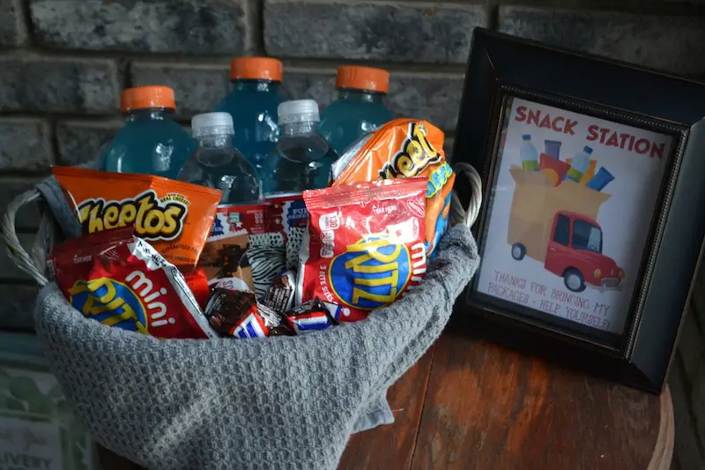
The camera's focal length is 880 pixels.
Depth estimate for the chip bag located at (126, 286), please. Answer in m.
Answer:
0.592 m
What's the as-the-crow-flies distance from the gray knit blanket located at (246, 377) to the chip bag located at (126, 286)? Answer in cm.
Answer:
11.4 cm
